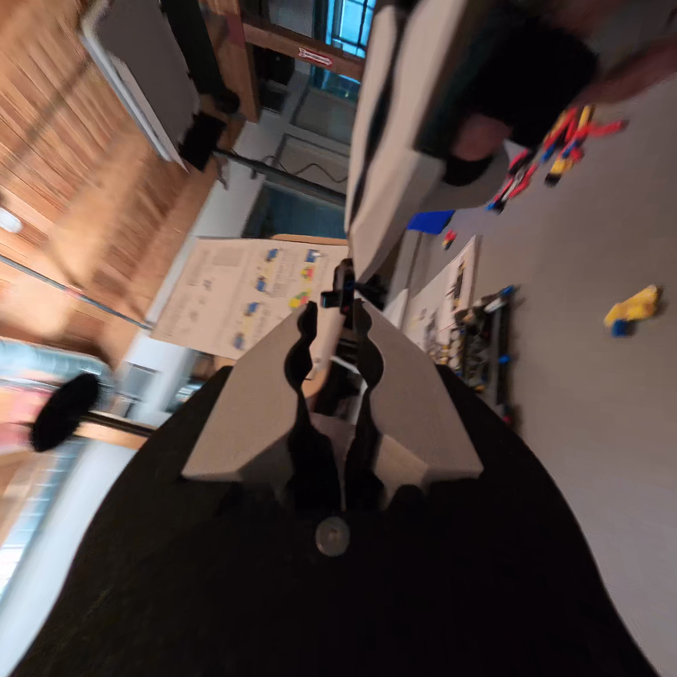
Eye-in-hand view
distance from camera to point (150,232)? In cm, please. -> 386.1 centimeters.
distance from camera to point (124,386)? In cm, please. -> 355.4 centimeters.
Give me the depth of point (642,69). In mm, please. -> 112 millimeters.
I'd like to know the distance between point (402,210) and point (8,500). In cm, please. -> 492.0 centimeters.
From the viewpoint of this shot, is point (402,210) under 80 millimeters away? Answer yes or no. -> No.
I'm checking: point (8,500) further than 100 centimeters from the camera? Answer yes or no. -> Yes.
